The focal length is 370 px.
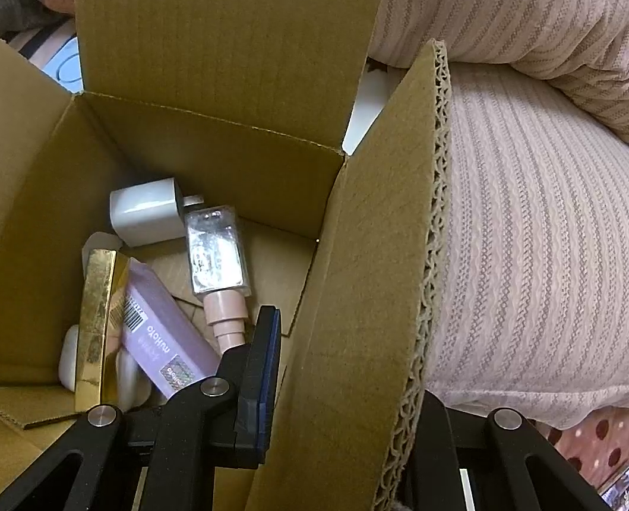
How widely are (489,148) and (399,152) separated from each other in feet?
0.529

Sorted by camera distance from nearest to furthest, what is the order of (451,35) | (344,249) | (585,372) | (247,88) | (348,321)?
(348,321) < (344,249) < (247,88) < (585,372) < (451,35)

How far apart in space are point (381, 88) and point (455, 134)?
0.114 meters

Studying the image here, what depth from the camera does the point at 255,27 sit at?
0.385ft

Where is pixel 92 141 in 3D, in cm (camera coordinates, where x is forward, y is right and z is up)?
(16.8, -12.2, 6.1)

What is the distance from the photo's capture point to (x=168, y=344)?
7.04 inches

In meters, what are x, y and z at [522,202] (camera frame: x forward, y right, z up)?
(0.186, 0.120, 0.028)

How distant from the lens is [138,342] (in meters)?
0.178

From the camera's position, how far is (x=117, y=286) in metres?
0.179

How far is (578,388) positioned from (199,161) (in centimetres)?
25.6

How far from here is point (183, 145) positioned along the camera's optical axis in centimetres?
17.6

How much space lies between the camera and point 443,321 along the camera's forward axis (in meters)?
0.177

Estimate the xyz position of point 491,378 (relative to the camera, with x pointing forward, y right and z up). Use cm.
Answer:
(17.2, 9.4, -6.7)

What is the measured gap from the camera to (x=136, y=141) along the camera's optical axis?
0.593 feet

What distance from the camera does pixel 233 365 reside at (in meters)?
0.094

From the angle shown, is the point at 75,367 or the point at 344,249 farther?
the point at 75,367

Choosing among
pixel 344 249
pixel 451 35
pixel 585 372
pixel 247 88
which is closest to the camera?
pixel 344 249

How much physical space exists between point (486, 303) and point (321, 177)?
105 millimetres

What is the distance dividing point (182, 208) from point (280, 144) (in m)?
0.088

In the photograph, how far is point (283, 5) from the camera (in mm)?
110

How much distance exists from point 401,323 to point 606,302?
176 millimetres

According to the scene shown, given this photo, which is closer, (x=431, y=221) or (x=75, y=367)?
(x=431, y=221)

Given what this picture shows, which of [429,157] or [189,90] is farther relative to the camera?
[189,90]
